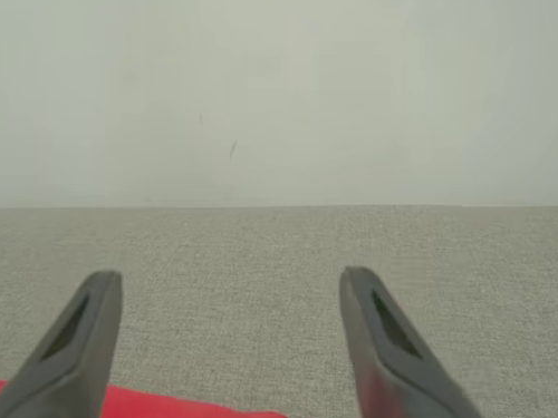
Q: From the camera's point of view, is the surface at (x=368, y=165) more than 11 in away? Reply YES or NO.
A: YES
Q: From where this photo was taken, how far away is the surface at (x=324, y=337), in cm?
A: Approximately 29.2 cm.
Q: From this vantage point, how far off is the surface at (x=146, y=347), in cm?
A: It's about 29.1 cm away.
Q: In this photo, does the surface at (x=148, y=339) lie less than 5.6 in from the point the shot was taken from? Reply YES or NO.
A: NO
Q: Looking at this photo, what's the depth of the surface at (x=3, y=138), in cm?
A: It's 65.8 cm away.
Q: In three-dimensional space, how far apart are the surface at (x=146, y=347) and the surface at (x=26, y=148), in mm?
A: About 461 mm apart.
